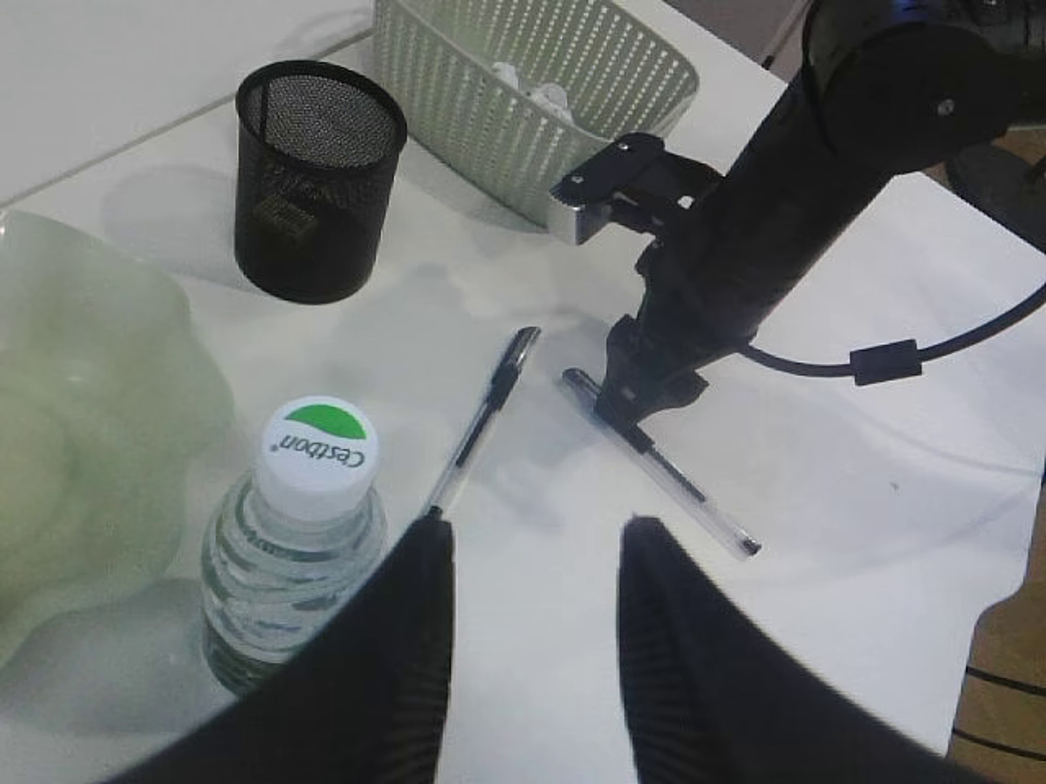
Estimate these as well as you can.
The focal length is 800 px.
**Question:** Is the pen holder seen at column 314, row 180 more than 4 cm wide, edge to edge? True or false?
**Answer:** True

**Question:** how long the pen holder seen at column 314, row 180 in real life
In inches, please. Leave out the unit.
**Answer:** 5.1

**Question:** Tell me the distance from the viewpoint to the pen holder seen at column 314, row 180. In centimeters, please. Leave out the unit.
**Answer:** 39.4

